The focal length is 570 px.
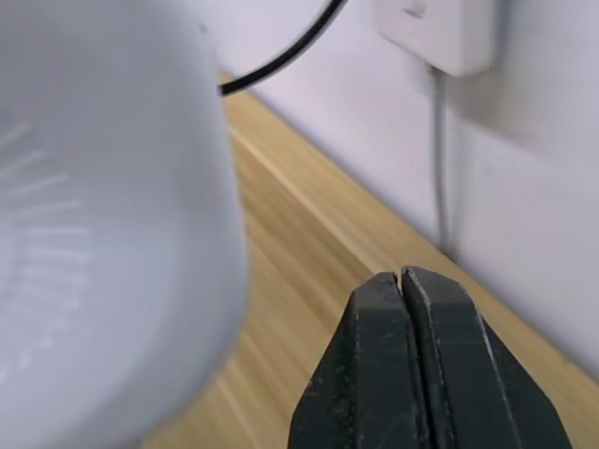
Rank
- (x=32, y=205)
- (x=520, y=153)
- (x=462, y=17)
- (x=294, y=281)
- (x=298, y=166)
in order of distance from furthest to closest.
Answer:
(x=298, y=166) > (x=294, y=281) > (x=520, y=153) > (x=462, y=17) > (x=32, y=205)

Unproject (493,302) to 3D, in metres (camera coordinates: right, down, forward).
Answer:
(0.138, 0.056, 0.389)

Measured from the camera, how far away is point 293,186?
529 mm

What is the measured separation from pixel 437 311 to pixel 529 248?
11.92 inches

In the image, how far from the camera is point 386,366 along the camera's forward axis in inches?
2.68

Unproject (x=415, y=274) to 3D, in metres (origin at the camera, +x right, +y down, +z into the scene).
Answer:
(0.017, 0.007, 0.082)

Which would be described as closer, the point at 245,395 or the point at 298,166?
the point at 245,395

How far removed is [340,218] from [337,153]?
3.32 inches

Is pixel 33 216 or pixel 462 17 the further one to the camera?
pixel 462 17

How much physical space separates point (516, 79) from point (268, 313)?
239mm

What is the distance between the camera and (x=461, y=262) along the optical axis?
429 millimetres

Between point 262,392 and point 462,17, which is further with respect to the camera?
point 262,392

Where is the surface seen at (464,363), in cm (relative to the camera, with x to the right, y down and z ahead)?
(2.0, 1.7, 6.6)

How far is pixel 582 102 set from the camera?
25.8 centimetres

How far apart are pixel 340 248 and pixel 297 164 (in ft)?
0.423

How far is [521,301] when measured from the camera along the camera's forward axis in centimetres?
38.2

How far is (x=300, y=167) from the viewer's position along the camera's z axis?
1.806 feet

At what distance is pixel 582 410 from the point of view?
31.6 cm

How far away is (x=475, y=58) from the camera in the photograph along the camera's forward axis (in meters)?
0.274

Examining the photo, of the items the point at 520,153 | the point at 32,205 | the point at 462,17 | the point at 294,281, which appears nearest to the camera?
the point at 32,205

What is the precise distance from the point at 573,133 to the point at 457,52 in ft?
0.235

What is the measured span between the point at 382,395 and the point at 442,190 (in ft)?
1.164

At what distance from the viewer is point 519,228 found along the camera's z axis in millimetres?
346
